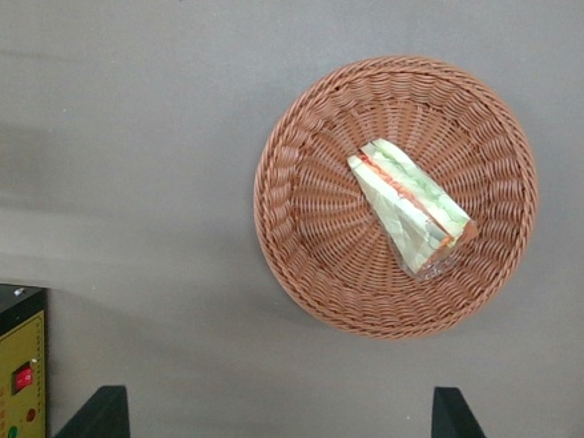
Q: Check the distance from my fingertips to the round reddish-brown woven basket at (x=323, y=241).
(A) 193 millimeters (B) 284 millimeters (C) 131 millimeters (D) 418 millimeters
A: (D) 418 millimeters
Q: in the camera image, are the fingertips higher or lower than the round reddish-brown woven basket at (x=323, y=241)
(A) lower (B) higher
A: (A) lower
